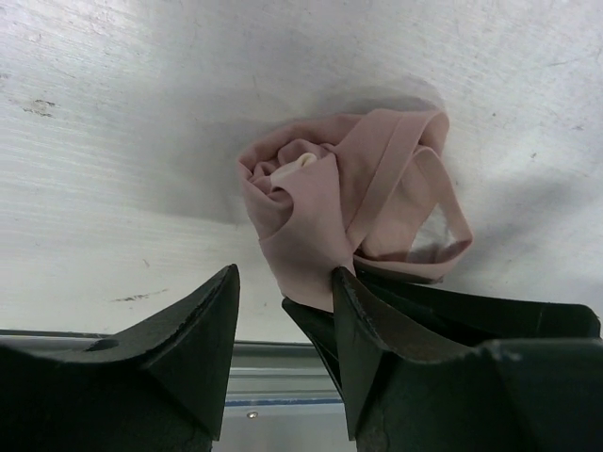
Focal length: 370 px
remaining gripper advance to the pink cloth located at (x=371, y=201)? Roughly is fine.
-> 12 mm
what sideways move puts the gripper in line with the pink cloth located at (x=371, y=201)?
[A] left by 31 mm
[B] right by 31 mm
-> B
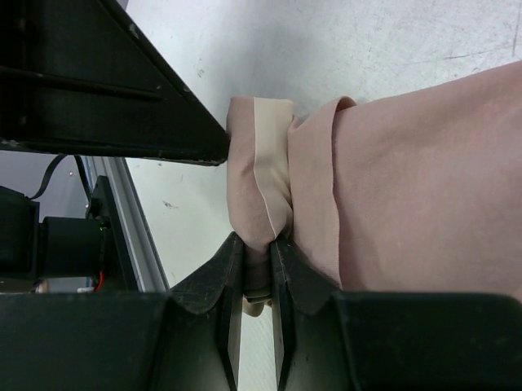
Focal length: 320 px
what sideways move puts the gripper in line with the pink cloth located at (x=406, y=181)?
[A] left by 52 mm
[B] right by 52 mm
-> B
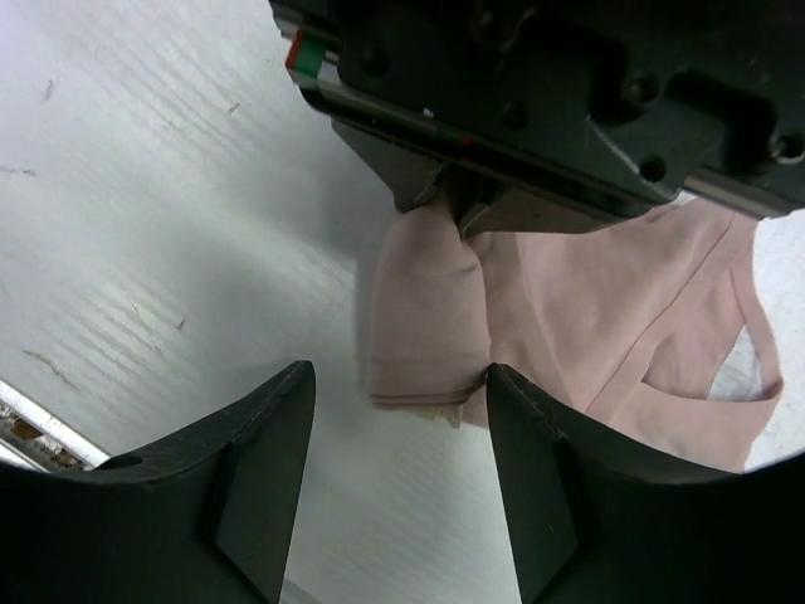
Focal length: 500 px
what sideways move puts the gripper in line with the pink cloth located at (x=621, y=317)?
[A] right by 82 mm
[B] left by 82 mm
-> A
